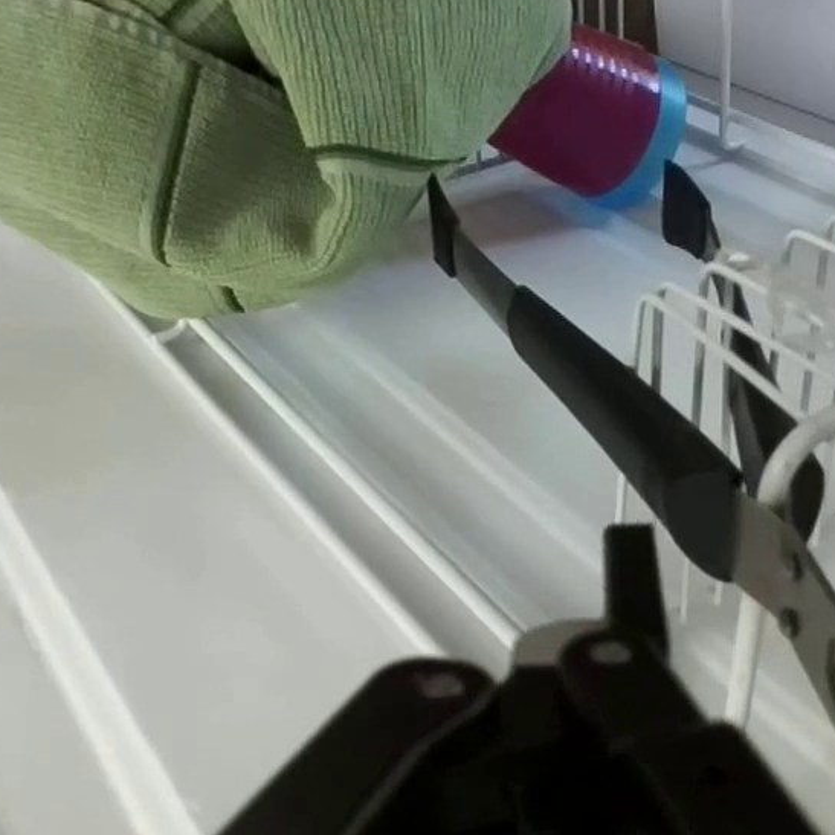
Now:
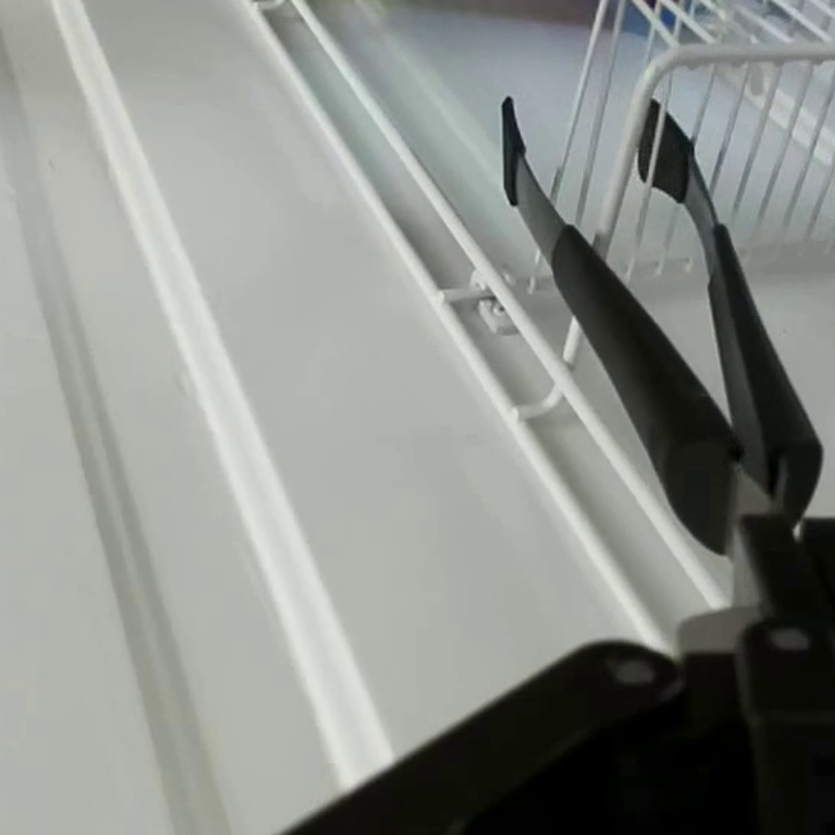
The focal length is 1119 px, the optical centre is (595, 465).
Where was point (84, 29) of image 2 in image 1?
out of view
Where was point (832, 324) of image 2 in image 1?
out of view
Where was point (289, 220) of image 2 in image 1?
[272, 643]
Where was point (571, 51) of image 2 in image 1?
[523, 275]
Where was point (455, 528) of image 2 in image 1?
out of view
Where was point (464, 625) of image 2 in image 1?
out of view
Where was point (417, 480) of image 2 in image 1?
out of view
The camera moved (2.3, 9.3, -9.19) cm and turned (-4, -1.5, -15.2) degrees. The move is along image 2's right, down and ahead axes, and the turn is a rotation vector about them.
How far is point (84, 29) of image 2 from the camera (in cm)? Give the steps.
Same point in image 1: out of view, so can't triangulate
Depth ~ 48.5 cm
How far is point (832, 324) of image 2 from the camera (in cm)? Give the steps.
Same point in image 1: out of view, so can't triangulate
Depth ~ 43.0 cm
